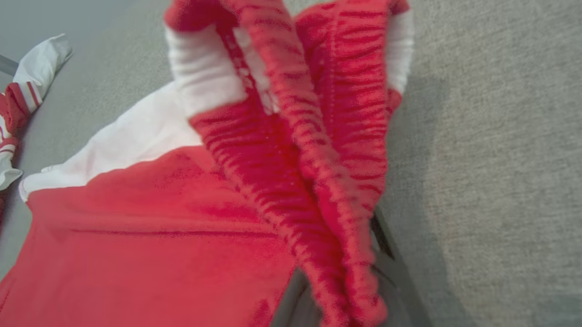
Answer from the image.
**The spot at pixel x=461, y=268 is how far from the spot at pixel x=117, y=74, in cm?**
30.5

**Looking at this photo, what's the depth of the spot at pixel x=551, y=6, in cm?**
9.8

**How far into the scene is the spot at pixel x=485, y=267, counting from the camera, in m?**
0.087

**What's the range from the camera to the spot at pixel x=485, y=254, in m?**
0.088

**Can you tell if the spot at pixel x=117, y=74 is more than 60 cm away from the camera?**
No.

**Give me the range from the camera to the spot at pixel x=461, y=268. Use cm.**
9.0

